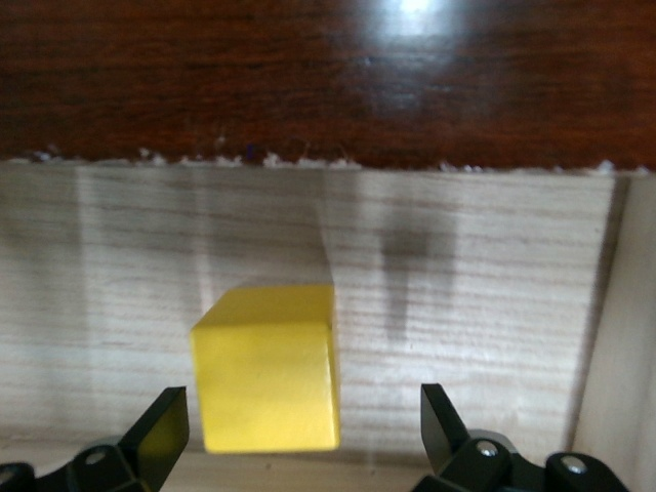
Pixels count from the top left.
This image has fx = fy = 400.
Alignment to the small bright yellow cube near (270,366), two components please: lateral and vertical. Report lengths in cm.
left by 0.9 and up by 2.5
